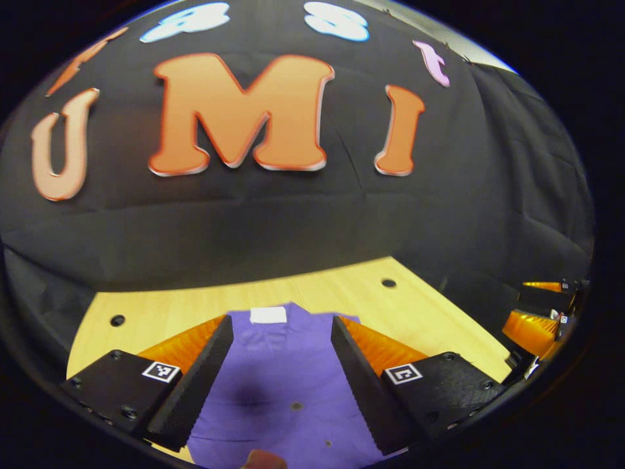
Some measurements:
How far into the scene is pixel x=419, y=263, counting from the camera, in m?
Roughly 0.880 m.
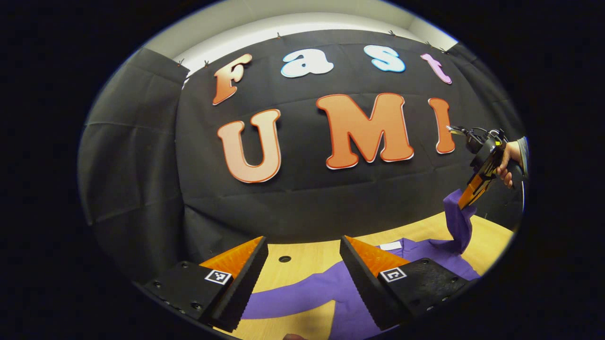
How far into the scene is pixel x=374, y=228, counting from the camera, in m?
Roughly 0.659 m.
